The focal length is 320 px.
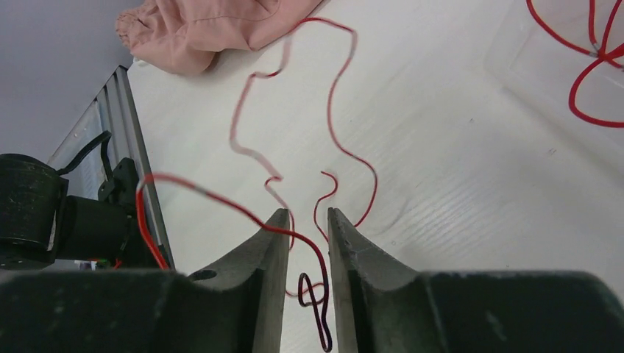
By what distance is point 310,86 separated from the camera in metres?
0.269

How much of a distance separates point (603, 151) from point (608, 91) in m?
0.031

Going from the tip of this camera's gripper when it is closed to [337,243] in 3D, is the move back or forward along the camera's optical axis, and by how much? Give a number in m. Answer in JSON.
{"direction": "back", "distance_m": 0.042}

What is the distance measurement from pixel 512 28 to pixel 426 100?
0.063m

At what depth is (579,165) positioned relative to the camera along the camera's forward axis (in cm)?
15.4

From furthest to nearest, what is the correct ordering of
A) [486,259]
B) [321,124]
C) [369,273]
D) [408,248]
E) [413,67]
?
1. [321,124]
2. [413,67]
3. [408,248]
4. [486,259]
5. [369,273]

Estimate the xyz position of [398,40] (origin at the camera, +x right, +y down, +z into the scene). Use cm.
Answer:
(6.5, -10.0, 23.2)

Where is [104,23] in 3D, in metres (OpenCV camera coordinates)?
(-0.311, -0.231, 0.474)

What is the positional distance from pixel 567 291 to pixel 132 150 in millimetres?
461

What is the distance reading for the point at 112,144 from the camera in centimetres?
45.1

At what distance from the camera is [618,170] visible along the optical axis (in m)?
0.146

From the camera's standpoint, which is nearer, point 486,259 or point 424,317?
point 424,317

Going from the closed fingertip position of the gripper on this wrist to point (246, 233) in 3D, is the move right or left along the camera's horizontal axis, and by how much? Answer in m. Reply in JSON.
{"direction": "left", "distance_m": 0.051}

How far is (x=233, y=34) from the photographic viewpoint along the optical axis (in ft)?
0.984

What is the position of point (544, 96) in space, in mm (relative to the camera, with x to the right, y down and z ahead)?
(127, -44, 170)

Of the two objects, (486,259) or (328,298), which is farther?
(328,298)

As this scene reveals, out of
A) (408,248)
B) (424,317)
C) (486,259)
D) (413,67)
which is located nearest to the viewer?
(424,317)

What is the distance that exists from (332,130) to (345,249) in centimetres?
16.0

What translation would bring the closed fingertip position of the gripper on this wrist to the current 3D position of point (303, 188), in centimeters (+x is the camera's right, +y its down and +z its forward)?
(-0.4, -0.8, 9.4)

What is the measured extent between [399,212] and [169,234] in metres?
0.236

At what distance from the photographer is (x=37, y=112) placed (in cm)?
51.9

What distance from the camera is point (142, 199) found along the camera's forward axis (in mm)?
360

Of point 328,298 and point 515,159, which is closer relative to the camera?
point 515,159

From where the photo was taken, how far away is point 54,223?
27.4cm

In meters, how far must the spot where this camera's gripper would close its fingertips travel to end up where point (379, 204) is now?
0.073

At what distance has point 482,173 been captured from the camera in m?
0.177

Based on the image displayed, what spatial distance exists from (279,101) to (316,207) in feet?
0.358
